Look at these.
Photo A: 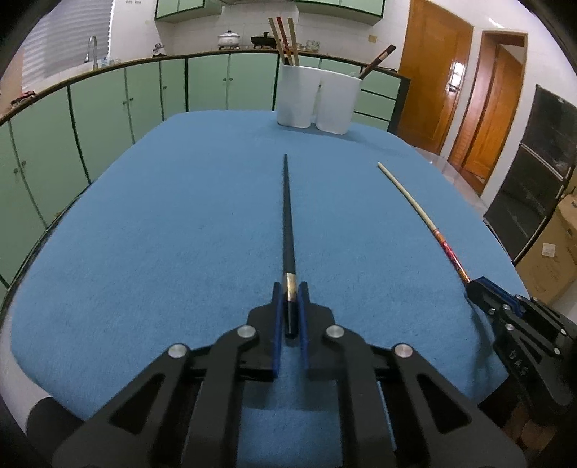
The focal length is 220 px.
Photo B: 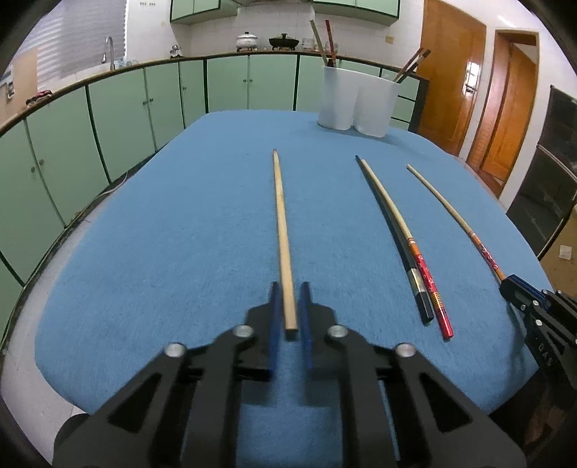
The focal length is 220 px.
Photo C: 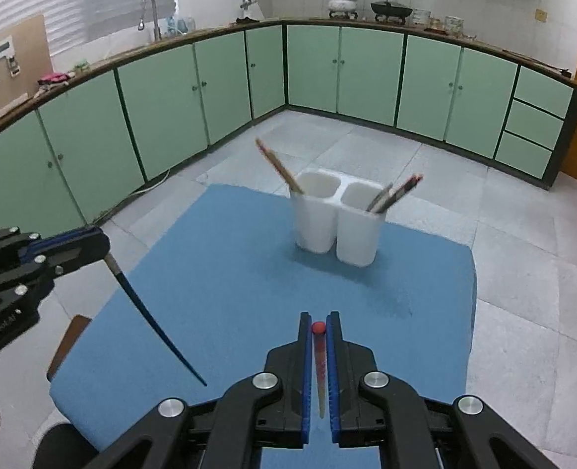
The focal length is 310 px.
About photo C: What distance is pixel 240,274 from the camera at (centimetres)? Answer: 50.4 cm.
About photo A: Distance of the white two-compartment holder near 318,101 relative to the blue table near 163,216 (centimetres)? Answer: 34.0 cm.
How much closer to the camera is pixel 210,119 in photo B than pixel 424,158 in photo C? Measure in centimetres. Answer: 136.2 cm.
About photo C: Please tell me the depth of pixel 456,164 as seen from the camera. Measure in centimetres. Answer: 170.6 cm.
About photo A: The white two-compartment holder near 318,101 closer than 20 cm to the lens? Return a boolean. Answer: False
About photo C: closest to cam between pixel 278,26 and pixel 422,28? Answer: Pixel 422,28.
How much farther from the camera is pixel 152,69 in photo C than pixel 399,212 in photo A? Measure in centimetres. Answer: 109.2 cm.
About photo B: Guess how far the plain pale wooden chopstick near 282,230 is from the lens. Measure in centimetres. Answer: 16.2 cm.
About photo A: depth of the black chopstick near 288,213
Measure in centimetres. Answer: 18.9 cm.
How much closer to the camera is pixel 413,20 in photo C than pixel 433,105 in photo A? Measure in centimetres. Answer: 39.3 cm.
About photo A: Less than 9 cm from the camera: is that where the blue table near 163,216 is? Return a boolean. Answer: False
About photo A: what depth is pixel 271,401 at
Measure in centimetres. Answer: 8.8 cm.
